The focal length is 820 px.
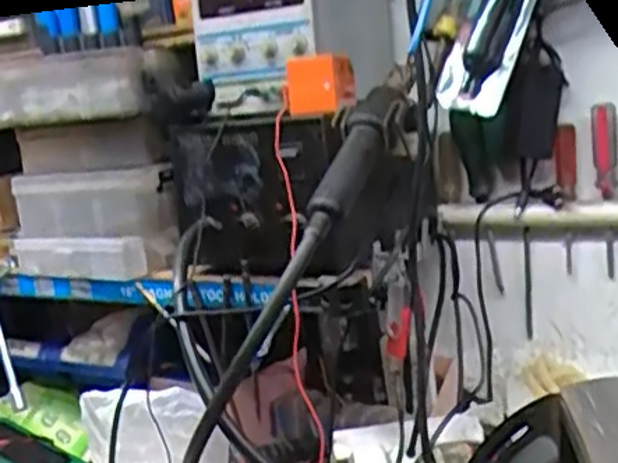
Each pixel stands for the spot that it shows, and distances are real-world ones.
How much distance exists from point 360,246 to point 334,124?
10.3 cm

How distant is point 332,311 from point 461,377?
28.9 centimetres

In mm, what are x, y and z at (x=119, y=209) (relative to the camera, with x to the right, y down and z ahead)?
(-180, -21, 776)

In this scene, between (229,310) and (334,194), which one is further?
(229,310)

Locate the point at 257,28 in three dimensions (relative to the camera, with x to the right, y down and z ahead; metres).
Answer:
(-0.046, -0.179, 0.723)

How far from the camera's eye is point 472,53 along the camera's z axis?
29.14 inches

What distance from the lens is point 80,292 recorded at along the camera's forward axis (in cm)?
80.3

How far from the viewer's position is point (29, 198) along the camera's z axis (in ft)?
2.571

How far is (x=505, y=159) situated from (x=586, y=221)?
0.331 feet

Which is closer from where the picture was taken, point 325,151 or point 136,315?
point 325,151

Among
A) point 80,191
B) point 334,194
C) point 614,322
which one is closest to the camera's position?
point 334,194

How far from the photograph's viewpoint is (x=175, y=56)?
84.3 centimetres

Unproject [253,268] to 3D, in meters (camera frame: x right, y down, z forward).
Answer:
(-0.049, 0.032, 0.716)

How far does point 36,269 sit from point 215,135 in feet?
0.854

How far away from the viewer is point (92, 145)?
29.47 inches

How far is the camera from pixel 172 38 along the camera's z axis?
32.29 inches

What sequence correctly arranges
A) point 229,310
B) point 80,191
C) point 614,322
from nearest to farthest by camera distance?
point 229,310
point 80,191
point 614,322

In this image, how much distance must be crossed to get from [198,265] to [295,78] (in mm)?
182

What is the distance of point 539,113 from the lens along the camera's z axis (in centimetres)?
81.8

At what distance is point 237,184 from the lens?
2.335 ft

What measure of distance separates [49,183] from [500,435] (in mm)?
526

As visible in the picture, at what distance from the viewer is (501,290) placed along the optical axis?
906 millimetres

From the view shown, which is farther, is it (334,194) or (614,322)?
(614,322)
